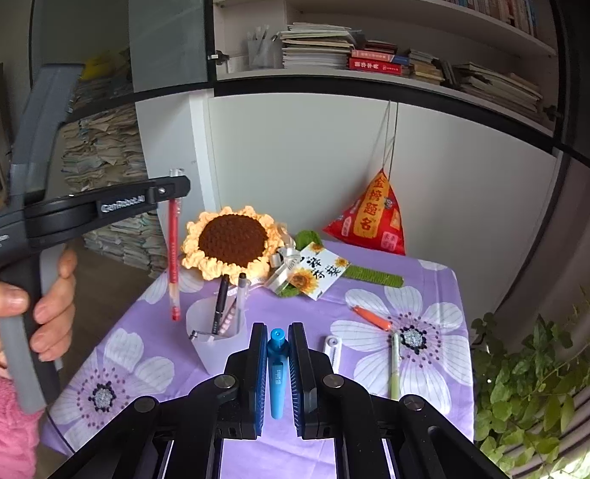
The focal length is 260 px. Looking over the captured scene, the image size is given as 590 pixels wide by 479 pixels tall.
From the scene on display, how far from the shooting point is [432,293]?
17.48 inches

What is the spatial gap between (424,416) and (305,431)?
36mm

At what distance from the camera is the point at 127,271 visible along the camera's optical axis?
1246mm

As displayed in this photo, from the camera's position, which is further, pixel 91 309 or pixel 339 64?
pixel 91 309

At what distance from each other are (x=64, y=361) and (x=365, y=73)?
154.7 centimetres

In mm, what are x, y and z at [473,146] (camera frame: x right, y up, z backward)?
(464, 249, -537)

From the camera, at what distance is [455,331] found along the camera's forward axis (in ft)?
1.205

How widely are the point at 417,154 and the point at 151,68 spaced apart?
2.639 feet

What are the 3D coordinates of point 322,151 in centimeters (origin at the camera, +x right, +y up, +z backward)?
(7.6, 23.6, -67.5)

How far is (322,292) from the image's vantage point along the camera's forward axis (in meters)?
0.421

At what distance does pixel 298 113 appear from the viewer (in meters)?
0.636

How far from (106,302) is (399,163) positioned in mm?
1386

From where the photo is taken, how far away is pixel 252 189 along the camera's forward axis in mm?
799

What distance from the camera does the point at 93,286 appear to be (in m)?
1.132

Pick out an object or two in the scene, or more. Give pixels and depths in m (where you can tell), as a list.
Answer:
- blue pen [277,376]
- purple cloth [279,474]: 0.202 m
- orange pen [373,318]: 0.390 m
- crochet sunflower [232,240]: 0.453 m
- green pen [395,368]: 0.315 m
- translucent pen cup [217,342]: 0.256 m

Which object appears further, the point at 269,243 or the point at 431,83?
the point at 431,83

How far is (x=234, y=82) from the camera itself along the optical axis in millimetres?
643
